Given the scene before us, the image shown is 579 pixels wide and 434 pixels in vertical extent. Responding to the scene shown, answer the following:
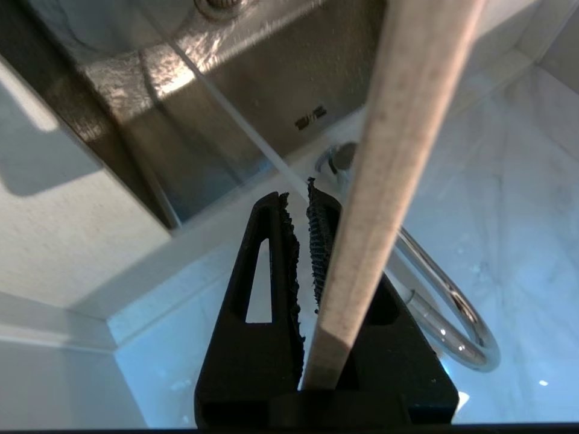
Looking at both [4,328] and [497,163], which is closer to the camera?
[4,328]

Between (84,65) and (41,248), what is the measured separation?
0.795 ft

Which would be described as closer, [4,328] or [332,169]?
[4,328]

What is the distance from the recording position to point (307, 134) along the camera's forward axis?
55.6 cm

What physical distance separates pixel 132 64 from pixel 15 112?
11.85 inches

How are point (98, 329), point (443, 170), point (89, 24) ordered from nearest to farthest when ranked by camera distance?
point (89, 24)
point (98, 329)
point (443, 170)

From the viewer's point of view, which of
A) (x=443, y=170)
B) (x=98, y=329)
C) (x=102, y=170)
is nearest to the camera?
(x=102, y=170)

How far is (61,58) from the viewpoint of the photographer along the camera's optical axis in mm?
428

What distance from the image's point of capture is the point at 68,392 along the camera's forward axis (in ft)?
1.30

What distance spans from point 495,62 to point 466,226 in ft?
1.01

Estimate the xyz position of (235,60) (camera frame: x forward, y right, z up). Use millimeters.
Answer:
(591, -83, 239)

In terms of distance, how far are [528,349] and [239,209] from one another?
42.5cm

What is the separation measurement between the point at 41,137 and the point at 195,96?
13.41 inches

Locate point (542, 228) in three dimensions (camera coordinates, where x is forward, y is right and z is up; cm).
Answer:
(59.0, 36.7, -1.7)

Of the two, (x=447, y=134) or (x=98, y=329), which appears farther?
(x=447, y=134)

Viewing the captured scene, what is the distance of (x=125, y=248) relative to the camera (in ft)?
1.43

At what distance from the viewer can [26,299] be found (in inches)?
15.30

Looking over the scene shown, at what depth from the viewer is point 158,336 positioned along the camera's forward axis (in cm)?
54.7

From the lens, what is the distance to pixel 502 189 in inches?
24.16

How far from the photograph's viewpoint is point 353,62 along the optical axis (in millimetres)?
592

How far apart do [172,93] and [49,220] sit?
12.38 inches

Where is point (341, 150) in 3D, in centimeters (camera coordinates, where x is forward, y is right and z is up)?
(55.4, 7.1, 9.3)

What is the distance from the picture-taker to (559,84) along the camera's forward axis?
0.68m
